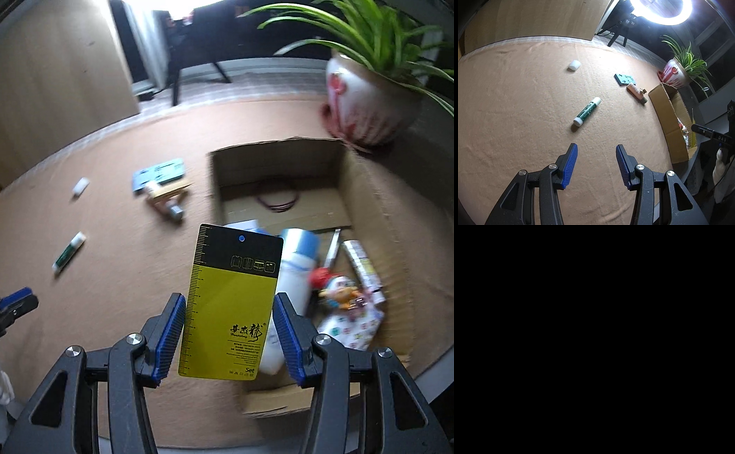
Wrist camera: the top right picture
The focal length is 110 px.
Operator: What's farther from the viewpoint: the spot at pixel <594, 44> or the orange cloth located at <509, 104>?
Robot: Looks like the spot at pixel <594, 44>.
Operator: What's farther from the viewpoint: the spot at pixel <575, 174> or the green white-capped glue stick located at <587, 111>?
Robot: Looks like the green white-capped glue stick located at <587, 111>.
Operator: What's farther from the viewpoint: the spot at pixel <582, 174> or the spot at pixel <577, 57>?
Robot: Looks like the spot at pixel <577, 57>.
